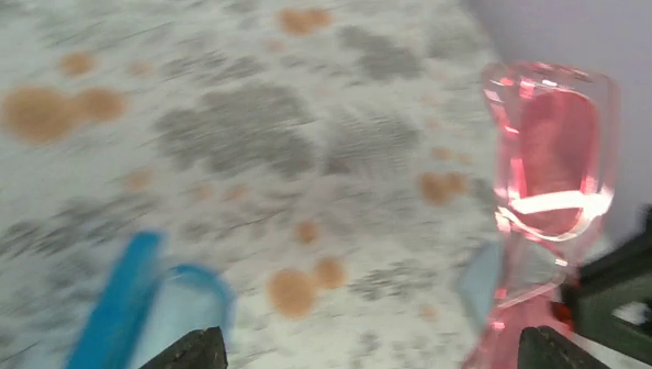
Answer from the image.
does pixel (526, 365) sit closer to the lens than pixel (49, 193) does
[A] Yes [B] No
A
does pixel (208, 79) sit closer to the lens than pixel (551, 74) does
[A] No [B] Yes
A
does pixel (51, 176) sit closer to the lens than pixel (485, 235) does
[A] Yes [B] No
A
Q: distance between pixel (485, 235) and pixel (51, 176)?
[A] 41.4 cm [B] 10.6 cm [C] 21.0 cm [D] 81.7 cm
A
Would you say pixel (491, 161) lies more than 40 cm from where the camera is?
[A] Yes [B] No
A
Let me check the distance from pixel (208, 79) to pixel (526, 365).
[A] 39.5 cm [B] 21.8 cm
A
